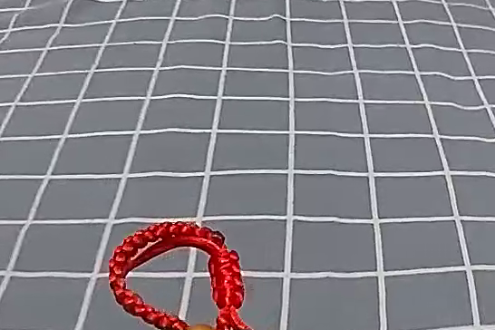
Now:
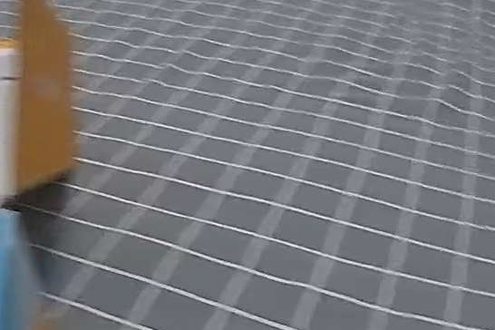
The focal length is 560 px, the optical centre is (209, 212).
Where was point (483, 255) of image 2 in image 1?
[73, 170]
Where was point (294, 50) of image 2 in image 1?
out of view
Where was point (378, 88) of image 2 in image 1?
[12, 5]
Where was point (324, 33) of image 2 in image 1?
out of view
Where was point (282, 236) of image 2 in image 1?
out of view
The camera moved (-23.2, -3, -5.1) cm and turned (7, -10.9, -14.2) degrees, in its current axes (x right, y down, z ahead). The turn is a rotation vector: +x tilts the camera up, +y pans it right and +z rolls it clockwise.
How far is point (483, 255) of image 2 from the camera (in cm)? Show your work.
Same point in image 1: (73, 170)
Lens distortion: too large to triangulate
Depth by eye ≈ 40.4 cm
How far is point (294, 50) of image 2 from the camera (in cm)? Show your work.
Same point in image 1: out of view, so can't triangulate
Depth by eye ≈ 65.0 cm
